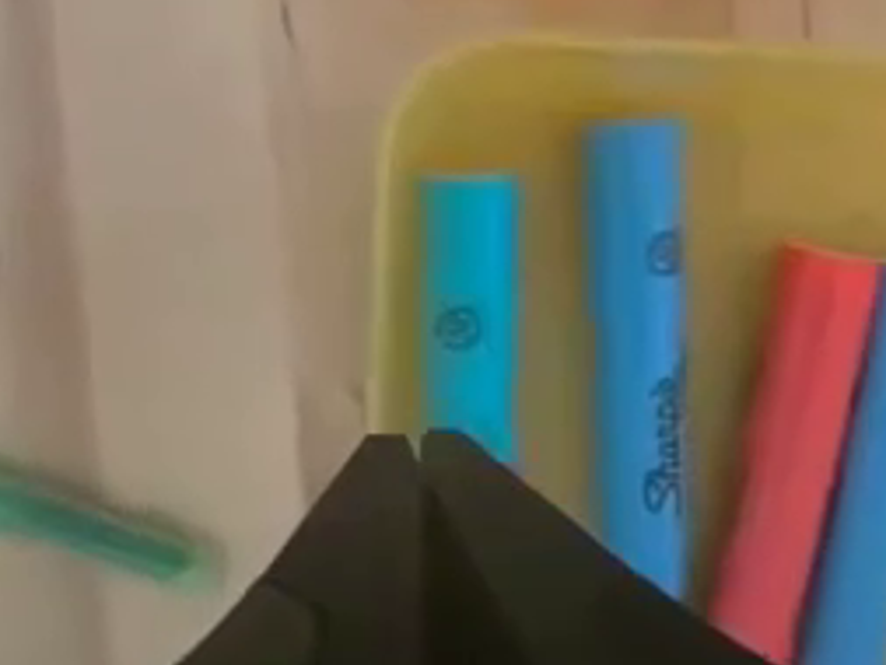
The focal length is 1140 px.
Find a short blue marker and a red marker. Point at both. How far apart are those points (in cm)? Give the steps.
Short blue marker: at (467, 197), depth ≈ 21.4 cm
Red marker: at (824, 281), depth ≈ 21.4 cm
Offset across the image ≈ 7.0 cm
Depth offset = 21.4 - 21.4 = 0.0 cm
Distance = sqrt(offset across the image^2 + depth offset^2) = sqrt(7.0^2 + 0.0^2) = 7.0 cm
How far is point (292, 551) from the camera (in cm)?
7.9
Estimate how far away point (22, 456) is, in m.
0.238
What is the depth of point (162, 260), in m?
0.231
